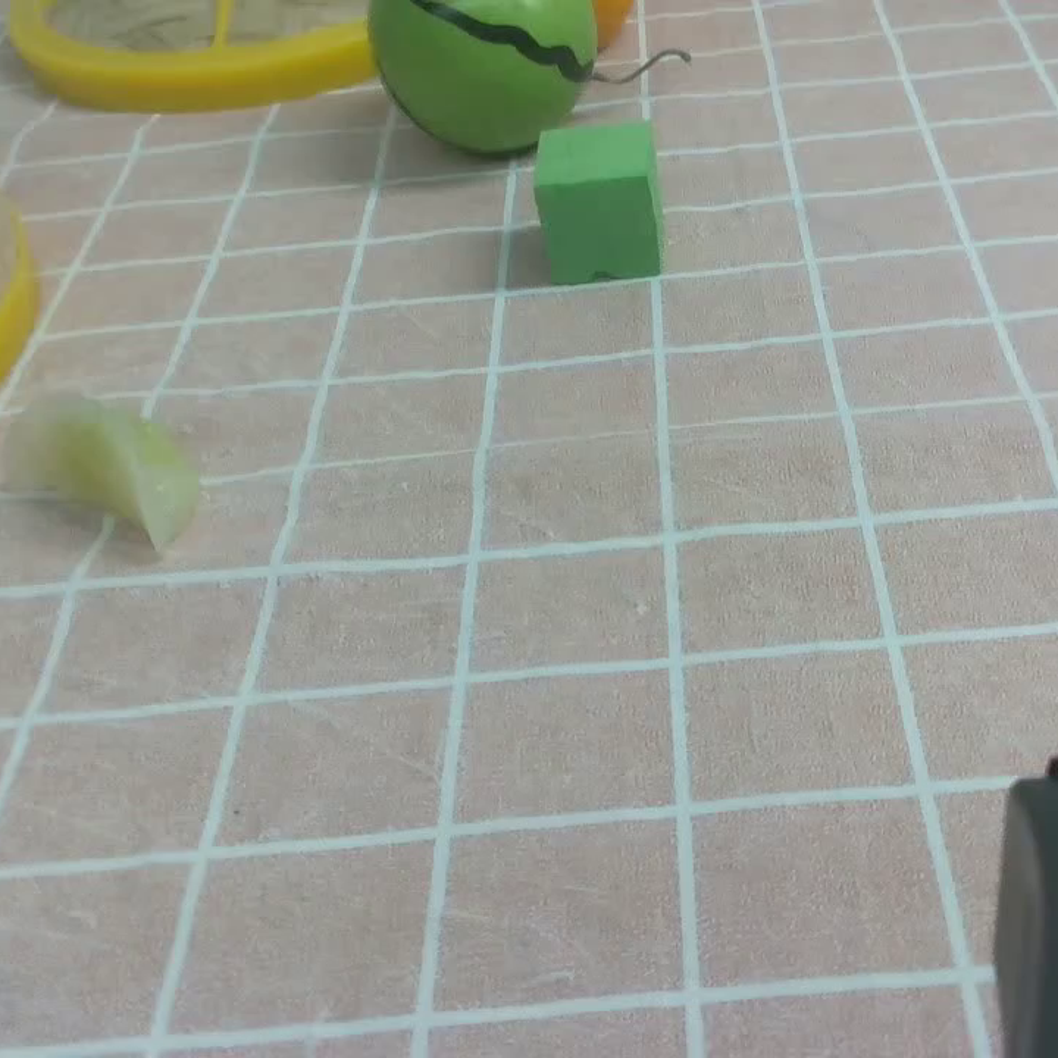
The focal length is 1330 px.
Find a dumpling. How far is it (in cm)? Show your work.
Pixel: (109, 465)
Edge pixels: (87, 507), (133, 410)
Size in pixels = √((133 − 87)² + (507 − 410)²) = 107 px
Actual size ≈ 2.8 cm
Depth = focal length × actual size ÷ size in pixels = 1330 × 2.8 ÷ 107 = 34.8 cm
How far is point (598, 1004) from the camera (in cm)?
23.8
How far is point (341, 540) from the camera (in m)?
0.336
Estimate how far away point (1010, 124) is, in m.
0.459
